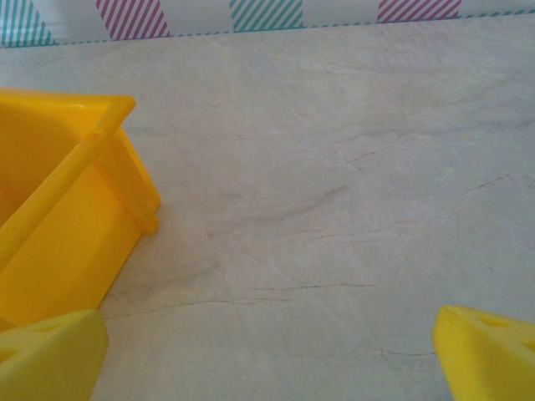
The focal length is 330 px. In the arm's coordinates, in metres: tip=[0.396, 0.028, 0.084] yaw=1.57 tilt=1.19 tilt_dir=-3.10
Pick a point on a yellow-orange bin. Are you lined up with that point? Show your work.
Yellow-orange bin: at (58, 200)
Spot straight below the gripper: (284, 386)
Error right in the picture ≈ -0.087 m
Error up in the picture ≈ 0.055 m
Picture right, in the arm's axes = (cos(yaw), sin(yaw)) = (cos(1.57), sin(1.57)) = (0.001, 1.000)
Picture up, in the arm's axes = (-sin(yaw), cos(yaw)) = (-1.000, 0.001)
Move = error right × picture right + error up × picture up = -0.087 × (0.001, 1.000) + 0.055 × (-1.000, 0.001) = (-0.055, -0.087) m
New position = tip + move = (0.396, 0.028) + (-0.055, -0.087) = (0.341, -0.059) m
Length of the move = √((-0.055)² + (-0.087)²) = 0.103 m
Lined up (within 0.02 m)? 0.103 ≥ 0.02, so no
